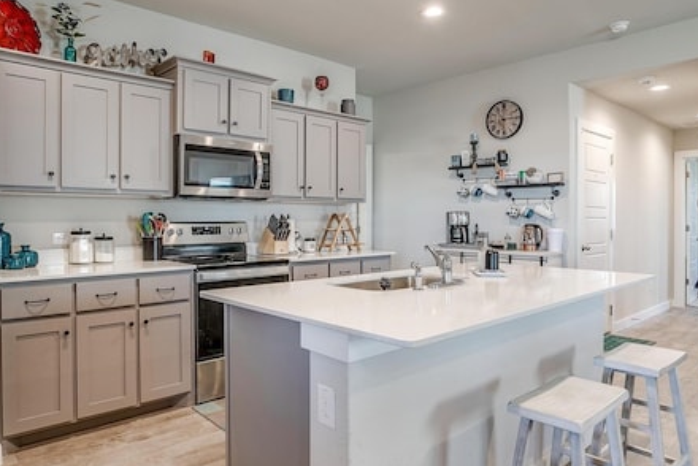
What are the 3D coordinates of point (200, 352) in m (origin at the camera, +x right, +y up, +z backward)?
(-0.98, -0.79, -3.16)

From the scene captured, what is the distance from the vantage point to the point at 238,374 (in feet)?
6.35

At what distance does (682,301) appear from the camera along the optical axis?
277 inches

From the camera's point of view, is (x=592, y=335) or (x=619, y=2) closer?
(x=592, y=335)

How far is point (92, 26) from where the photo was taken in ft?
10.7

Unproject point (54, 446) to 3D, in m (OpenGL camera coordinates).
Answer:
(-1.59, -1.15, -2.54)

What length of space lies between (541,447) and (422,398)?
0.98 m

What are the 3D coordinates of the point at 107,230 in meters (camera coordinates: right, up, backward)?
(-1.70, 0.02, -3.30)

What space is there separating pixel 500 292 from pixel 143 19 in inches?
124

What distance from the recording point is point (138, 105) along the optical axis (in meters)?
3.17

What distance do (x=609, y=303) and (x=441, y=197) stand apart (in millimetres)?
2021

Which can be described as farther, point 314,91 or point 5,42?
point 314,91

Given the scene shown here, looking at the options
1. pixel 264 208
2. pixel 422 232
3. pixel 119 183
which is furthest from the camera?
pixel 422 232

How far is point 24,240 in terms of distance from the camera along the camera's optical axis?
9.62 ft

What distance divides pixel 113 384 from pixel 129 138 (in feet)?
5.10

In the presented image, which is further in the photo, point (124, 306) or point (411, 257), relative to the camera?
point (411, 257)

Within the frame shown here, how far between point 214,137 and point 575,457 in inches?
115

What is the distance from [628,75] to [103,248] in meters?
4.44

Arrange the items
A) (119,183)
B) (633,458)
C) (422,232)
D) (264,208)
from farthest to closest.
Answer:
(422,232) → (264,208) → (119,183) → (633,458)

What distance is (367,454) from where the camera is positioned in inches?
59.9

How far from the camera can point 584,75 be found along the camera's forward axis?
4506mm

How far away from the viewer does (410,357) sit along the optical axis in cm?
166

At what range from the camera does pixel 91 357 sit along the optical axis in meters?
2.66
